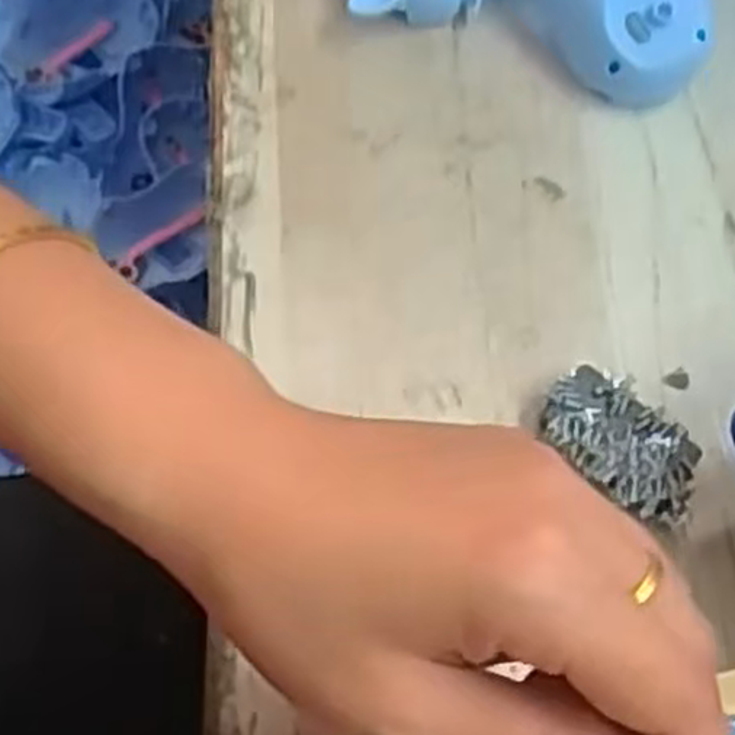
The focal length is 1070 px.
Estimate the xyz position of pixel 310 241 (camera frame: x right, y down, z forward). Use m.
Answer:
(-0.020, -0.046, 0.385)

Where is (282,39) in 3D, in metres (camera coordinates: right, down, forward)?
(-0.034, -0.132, 0.426)

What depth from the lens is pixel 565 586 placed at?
212 millimetres

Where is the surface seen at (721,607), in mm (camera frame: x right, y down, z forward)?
(113, 76, 341)

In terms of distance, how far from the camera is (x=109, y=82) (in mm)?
754

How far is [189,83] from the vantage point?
73.3 cm

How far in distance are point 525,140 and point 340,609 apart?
0.237 meters

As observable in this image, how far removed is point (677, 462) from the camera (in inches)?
13.50

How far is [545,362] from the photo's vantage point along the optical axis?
1.243 ft

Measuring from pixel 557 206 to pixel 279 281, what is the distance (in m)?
0.109

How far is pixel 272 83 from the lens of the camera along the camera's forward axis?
420 millimetres

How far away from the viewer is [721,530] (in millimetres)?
350

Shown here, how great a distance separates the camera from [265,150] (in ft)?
1.331

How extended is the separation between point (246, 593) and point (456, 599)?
4.4cm

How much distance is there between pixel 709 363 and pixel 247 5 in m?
0.230

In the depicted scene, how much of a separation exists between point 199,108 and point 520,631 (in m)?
0.582

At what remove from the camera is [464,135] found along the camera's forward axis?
402mm

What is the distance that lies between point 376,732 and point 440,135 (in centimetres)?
23.9
